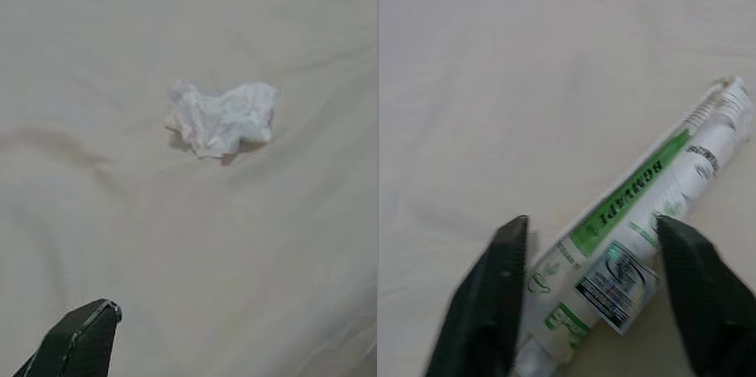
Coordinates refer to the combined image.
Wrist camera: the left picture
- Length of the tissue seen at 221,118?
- 2.8 inches
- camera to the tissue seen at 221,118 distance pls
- 12.8 inches
